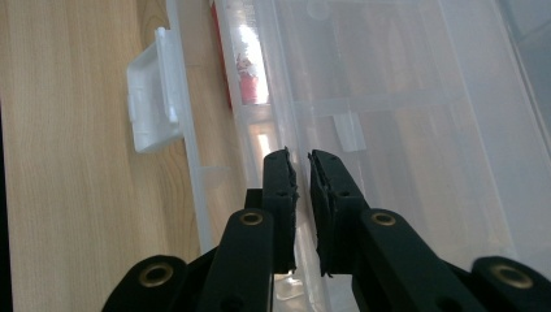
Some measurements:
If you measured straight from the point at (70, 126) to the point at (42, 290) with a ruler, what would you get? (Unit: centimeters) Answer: 12.7 cm
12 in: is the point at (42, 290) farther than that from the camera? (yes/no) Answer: No
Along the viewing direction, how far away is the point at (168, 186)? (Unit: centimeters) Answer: 24.6 cm
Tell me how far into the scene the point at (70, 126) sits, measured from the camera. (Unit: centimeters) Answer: 23.6 cm
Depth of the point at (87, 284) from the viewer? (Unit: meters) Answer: 0.215 m
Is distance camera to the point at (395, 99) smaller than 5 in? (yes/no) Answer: No
